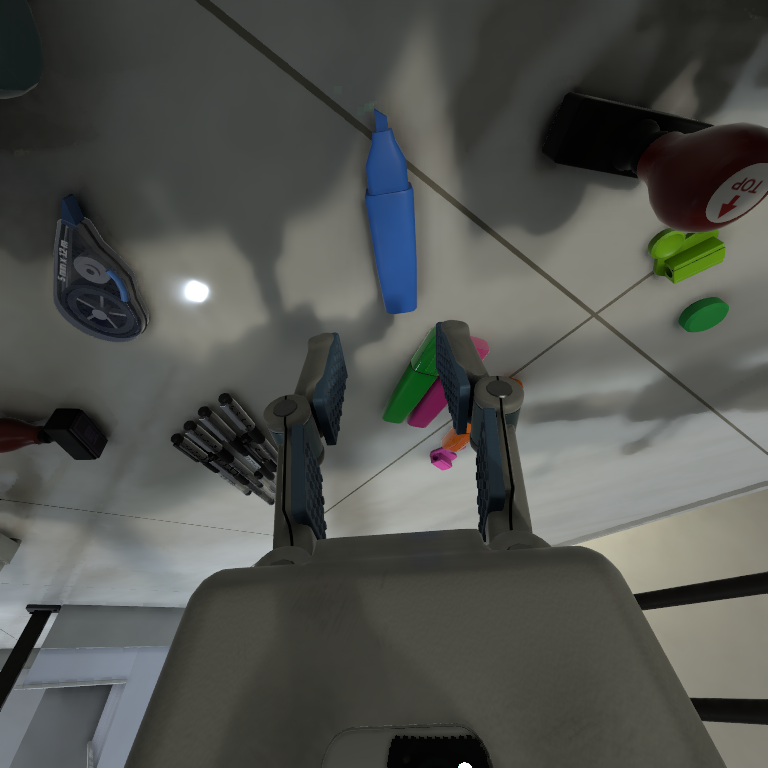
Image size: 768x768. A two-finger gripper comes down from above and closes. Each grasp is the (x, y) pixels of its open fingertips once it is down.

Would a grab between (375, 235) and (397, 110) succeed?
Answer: No

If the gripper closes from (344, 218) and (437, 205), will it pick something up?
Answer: Yes

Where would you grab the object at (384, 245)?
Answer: [[351, 233], [434, 219]]

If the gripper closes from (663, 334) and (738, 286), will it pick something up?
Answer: Yes

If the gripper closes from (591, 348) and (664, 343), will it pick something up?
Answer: No

